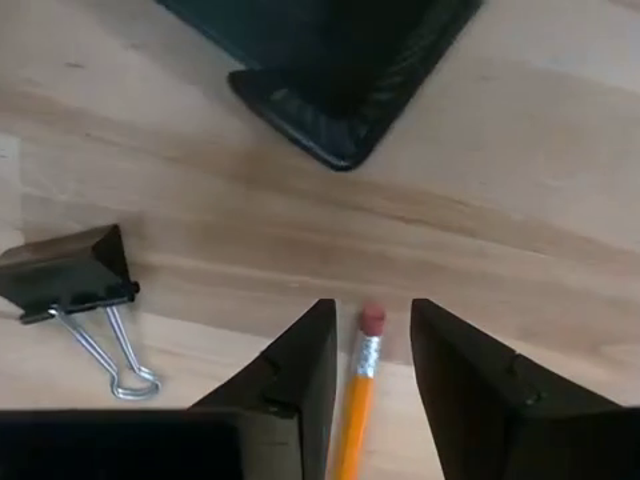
Operator: Seen from the camera, to align the gripper with the black binder clip at (59, 275), should I move the gripper right or left?
Robot: left
Operator: If the photo were rotated 180 degrees, which side of the pencil at (374, 315) would the black binder clip at (59, 275) be on, left or right?
Robot: right
